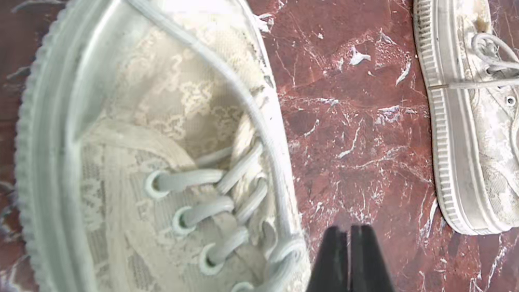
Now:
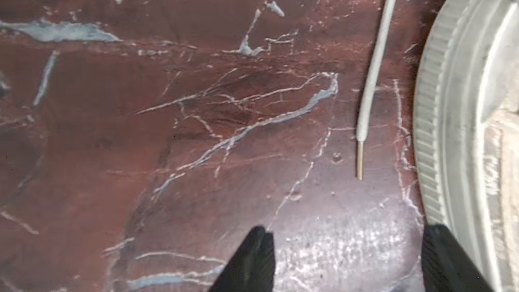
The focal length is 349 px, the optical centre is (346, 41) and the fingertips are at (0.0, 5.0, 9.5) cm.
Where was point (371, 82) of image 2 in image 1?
out of view
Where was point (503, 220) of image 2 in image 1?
[110, 260]
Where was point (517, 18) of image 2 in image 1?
[120, 12]
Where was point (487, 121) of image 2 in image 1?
[82, 137]
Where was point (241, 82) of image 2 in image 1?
out of view
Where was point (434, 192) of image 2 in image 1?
[38, 259]
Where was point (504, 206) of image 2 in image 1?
[112, 240]
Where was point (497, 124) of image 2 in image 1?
[98, 138]
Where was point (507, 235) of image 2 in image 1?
[116, 278]
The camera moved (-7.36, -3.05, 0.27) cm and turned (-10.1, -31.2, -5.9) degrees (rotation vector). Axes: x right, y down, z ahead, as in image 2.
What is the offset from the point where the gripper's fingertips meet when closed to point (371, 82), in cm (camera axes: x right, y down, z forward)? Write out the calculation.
Same point in image 1: out of view, so can't triangulate
Depth ≈ 17.5 cm
Right of the camera ≈ 1.2 cm
Down from the camera ≈ 1.9 cm
From the fingertips = (right, down, depth) − fingertips = (1.2, 1.9, 17.5) − (0.0, 5.0, 9.5) = (1.2, -3.1, 8.0) cm
Would the fingertips close on that exact spot? no
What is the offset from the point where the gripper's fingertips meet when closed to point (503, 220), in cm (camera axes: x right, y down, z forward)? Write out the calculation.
Same point in image 1: (110, 260)
Lens distortion: small
Corrected for the turn = (110, 260) rotated by (10.1, 31.2, 5.9) degrees = (324, 142)
Disparity in x = 324 − 503 = -179 px
Pixels from centre = 324 − 346 = -22 px
Depth = (focal length × move right − pixels from centre × move ahead) ÷ disparity = (349 × (-7.36) − (-22) × 0.27) ÷ (-179) = (-2568.64 − (-5.94)) ÷ (-179) = -2562.7 ÷ (-179) = 14.3 cm
Right of the camera ≈ 6.4 cm
Down from the camera ≈ 6.8 cm
From the fingertips = (right, down, depth) − fingertips = (6.4, 6.8, 14.3) − (0.0, 5.0, 9.5) = (6.4, 1.8, 4.8) cm
Would the fingertips close on that exact spot? no
